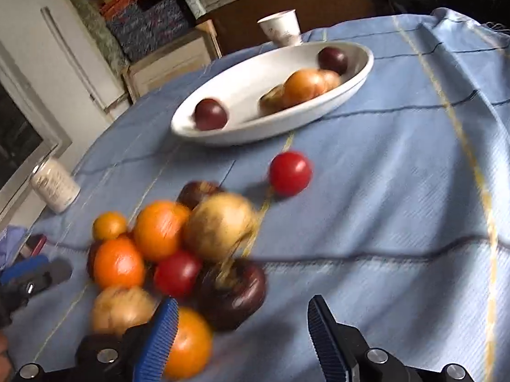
Suppose someone rolled the can @ (55, 185) directly at the red tomato @ (289, 172). Would it head toward the left or right of the photo? Answer: right
Which side of the image centre is crowded by the cloth @ (449, 224), left or right? Answer: right
If you need the shorter item, which of the can @ (55, 185) or the red tomato @ (289, 172) should you not choose? Answer: the can
If the wrist turned the camera toward the can @ (55, 185), would it be turning right or left? Answer: left
